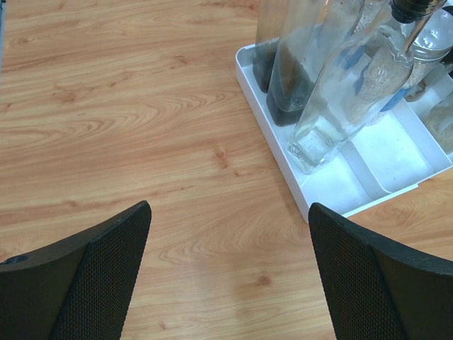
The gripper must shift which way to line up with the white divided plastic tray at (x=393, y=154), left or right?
right
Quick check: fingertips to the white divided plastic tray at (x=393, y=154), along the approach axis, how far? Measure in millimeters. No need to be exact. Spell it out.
one hundred eighty-seven millimetres
